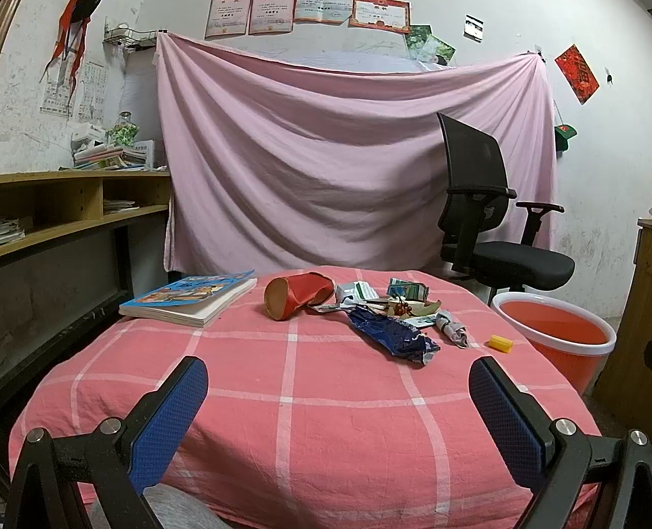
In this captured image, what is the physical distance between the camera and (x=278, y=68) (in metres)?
1.082

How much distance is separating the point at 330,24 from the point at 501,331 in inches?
55.01

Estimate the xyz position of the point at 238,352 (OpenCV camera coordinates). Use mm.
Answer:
(-87, 87, 292)

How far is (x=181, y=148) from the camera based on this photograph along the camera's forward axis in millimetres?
1089

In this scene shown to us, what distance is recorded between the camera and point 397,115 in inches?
45.94

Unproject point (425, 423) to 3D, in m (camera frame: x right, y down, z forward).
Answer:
(0.074, 0.119, 0.203)

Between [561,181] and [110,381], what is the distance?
1929 millimetres

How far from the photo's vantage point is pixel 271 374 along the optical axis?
261 millimetres

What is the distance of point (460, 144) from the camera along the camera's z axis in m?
1.038

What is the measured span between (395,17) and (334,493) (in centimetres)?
163.2

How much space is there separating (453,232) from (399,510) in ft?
3.312

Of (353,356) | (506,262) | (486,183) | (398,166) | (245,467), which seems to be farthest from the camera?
(398,166)

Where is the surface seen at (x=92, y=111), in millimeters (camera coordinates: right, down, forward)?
(-980, -643, 906)

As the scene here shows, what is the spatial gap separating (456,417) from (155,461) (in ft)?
0.707

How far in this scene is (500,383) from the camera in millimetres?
81

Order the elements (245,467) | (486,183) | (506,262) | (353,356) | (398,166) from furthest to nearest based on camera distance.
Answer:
(398,166)
(486,183)
(506,262)
(353,356)
(245,467)

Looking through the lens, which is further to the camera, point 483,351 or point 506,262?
point 506,262

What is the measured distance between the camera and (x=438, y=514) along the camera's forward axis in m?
0.145

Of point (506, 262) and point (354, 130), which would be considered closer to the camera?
point (506, 262)

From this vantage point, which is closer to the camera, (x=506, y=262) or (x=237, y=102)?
(x=506, y=262)

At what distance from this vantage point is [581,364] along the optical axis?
352 millimetres

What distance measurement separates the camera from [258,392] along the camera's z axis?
235 millimetres

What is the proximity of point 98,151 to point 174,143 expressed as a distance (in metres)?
0.319
